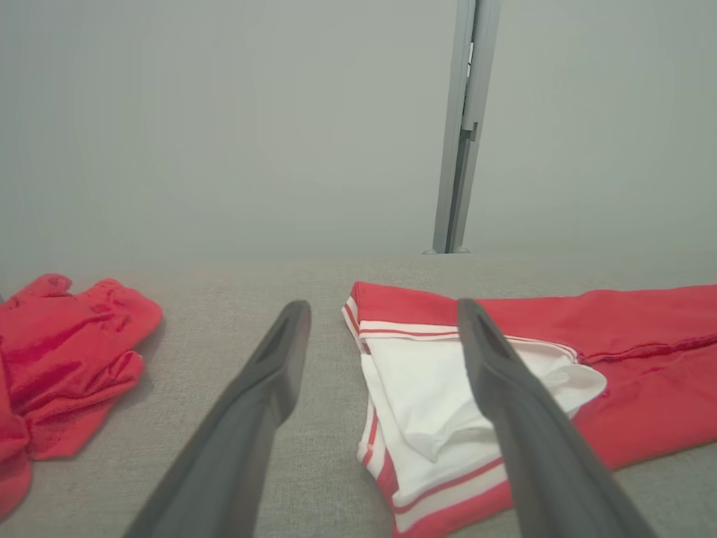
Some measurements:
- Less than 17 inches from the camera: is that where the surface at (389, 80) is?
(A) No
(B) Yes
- (A) No
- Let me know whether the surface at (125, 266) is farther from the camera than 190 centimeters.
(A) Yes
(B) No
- (B) No
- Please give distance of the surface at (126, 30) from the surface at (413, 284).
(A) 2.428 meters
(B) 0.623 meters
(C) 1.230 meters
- (B) 0.623 meters
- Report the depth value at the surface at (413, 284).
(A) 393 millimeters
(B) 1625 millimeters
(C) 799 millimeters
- (A) 393 millimeters
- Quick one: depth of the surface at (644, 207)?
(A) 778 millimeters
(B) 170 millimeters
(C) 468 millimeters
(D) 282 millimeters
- (A) 778 millimeters
